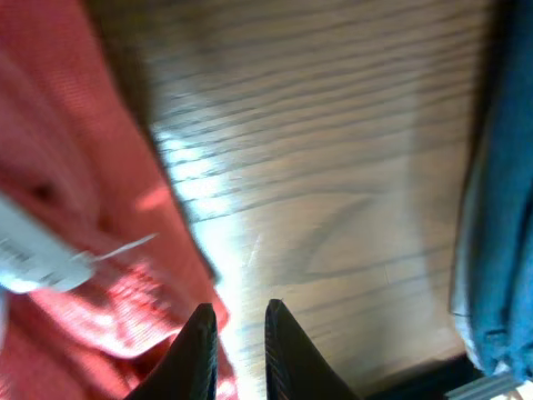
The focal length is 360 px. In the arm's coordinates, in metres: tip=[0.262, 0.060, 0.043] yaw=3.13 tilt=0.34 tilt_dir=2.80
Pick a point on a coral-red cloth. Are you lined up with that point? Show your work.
Coral-red cloth: pixel (3, 101)
Where the gripper would land: (192, 216)
Offset right in the image ~ -0.050 m
Offset up in the image ~ 0.051 m
Image right, in the arm's axes = (cos(yaw), sin(yaw)) = (cos(3.13), sin(3.13)) = (-1.000, 0.012)
Image up, in the arm's axes = (-sin(yaw), cos(yaw)) = (-0.012, -1.000)
Move = offset right * image right + offset up * image up = -0.050 * (-1.000, 0.012) + 0.051 * (-0.012, -1.000) = (0.049, -0.052) m
Target = tip + move = (0.262, 0.060) + (0.049, -0.052) = (0.311, 0.008) m
Length of the move = sqrt(0.049**2 + (-0.052)**2) = 0.071 m
Lined up (within 0.02 m)? 0.071 >= 0.02, so no
